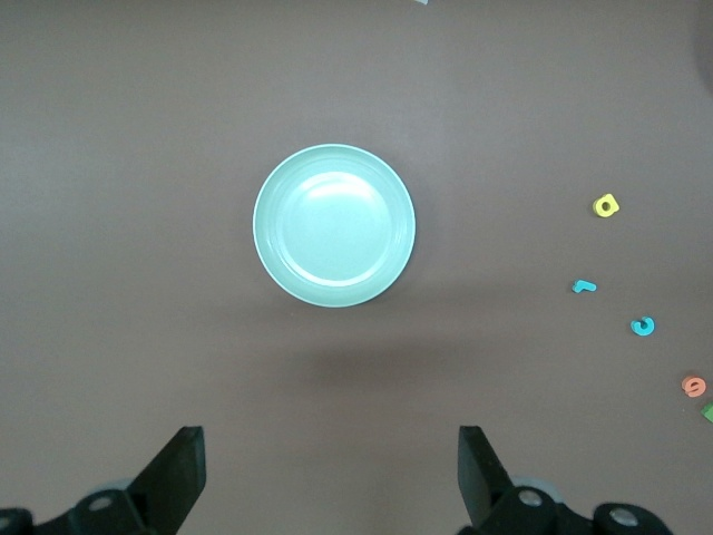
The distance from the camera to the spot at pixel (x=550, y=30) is 50.6 centimetres.
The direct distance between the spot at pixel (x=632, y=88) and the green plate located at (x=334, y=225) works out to 39.3 centimetres.
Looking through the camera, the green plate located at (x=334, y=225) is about 54.5 centimetres away.
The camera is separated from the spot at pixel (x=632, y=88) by 51.0 centimetres.
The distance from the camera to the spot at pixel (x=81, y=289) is 57.7 centimetres.
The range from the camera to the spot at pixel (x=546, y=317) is 55.4 centimetres.
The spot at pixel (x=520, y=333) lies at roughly 55.8 centimetres from the camera.
